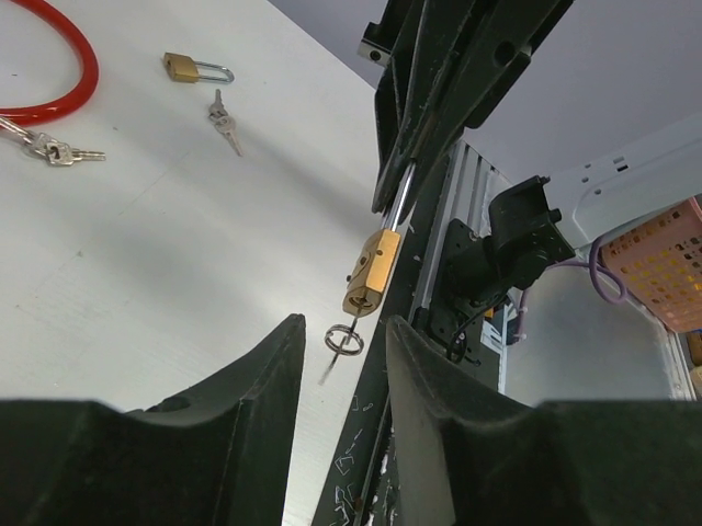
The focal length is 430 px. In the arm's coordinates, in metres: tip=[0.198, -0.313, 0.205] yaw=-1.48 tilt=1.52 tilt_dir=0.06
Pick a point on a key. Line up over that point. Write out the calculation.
Key: pixel (225, 125)
Where the gripper would land: (190, 444)
Offset right in the image ≈ -0.038 m, after correcting for the viewing angle (in raw pixels, the point is right of the landing spot)
Offset up in the image ≈ 0.301 m
Image right, in the arm's axes = (cos(yaw), sin(yaw)) = (cos(-1.48), sin(-1.48)) = (0.091, -0.996)
Image up, in the arm's axes = (-sin(yaw), cos(yaw)) = (0.996, 0.091)
Move = offset right × image right + offset up × image up = -0.038 × (0.091, -0.996) + 0.301 × (0.996, 0.091) = (0.296, 0.065) m
Goal = tip + move = (0.198, -0.313) + (0.296, 0.065) = (0.494, -0.248) m
Distance to move = √(0.296² + 0.065²) = 0.303 m
Lined up already (within 0.02 m)? 0.303 ≥ 0.02, so no
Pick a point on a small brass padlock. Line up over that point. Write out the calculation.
Small brass padlock: pixel (181, 68)
Where the gripper would land: (190, 444)
Offset right in the image ≈ -0.095 m
Offset up in the image ≈ 0.346 m
Image right, in the arm's axes = (cos(yaw), sin(yaw)) = (cos(-1.48), sin(-1.48)) = (0.091, -0.996)
Image up, in the arm's axes = (-sin(yaw), cos(yaw)) = (0.996, 0.091)
Move = offset right × image right + offset up × image up = -0.095 × (0.091, -0.996) + 0.346 × (0.996, 0.091) = (0.336, 0.126) m
Goal = tip + move = (0.198, -0.313) + (0.336, 0.126) = (0.534, -0.187) m
Distance to move = √(0.336² + 0.126²) = 0.359 m
Lined up already (within 0.02 m)? 0.359 ≥ 0.02, so no
